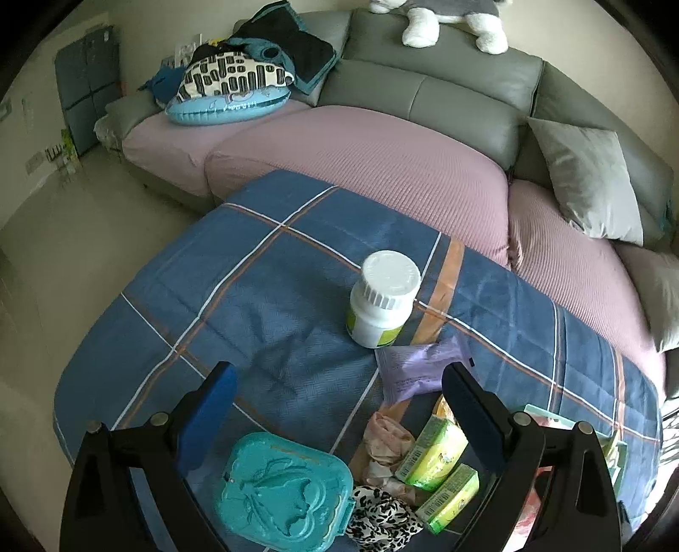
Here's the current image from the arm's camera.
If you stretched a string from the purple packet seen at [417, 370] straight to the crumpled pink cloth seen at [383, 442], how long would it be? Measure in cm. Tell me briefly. About 8cm, straight-line.
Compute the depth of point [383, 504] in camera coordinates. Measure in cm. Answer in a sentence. It's 15cm away.
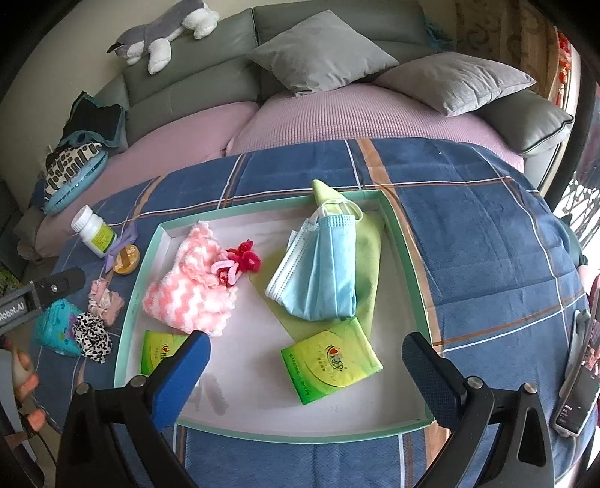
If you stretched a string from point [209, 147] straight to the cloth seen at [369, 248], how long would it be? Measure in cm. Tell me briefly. About 52cm, straight-line.
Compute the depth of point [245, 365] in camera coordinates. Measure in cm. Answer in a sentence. It's 18cm away.
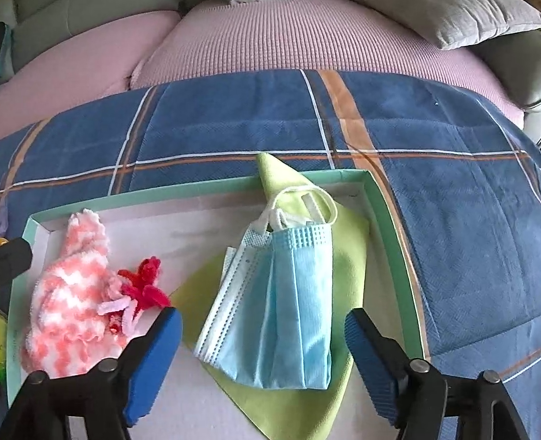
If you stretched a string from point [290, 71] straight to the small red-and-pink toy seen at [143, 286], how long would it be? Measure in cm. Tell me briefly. About 30cm, straight-line.
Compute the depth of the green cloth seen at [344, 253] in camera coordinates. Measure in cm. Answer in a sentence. It's 16cm away.
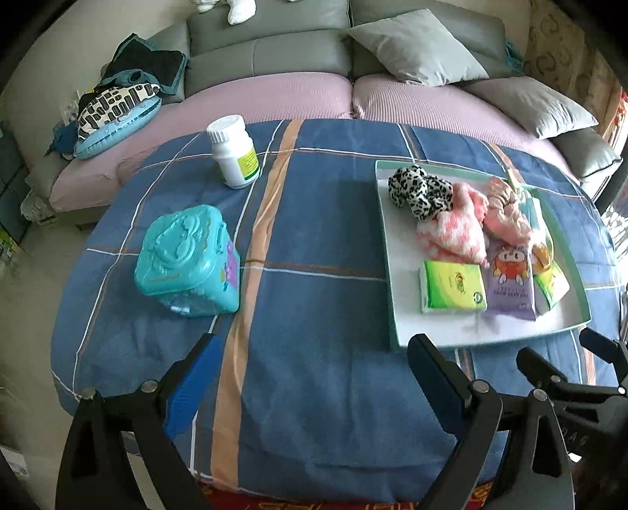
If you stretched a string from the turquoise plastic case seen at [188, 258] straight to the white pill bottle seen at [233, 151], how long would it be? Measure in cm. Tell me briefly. About 18cm, straight-line.
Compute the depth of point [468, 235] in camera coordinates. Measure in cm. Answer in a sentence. It's 19cm away.
